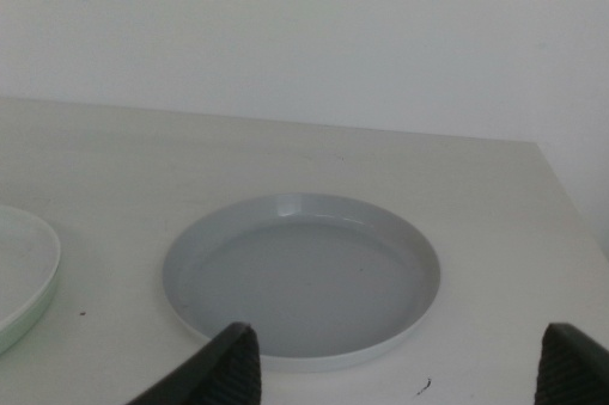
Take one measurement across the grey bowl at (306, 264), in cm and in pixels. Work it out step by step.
Physical size ≈ 18.5 cm
Edges: (164, 282), (438, 282)
Apparent size = 438 − 164 = 274 px
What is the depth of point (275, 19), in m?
0.581
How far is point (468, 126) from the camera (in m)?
0.647
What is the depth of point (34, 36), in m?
0.595
